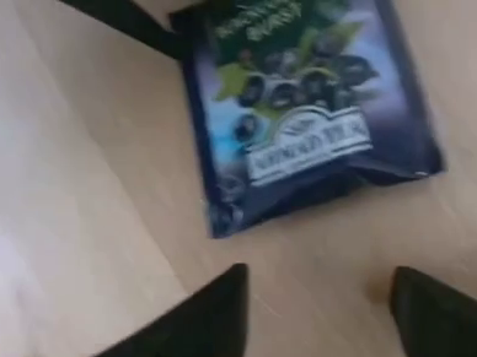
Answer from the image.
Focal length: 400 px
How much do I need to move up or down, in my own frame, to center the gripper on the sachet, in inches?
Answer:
Up by 1.8 in
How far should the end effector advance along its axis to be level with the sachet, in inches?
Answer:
Around 0.3 in
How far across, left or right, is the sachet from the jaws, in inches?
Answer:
Left by 0.3 in
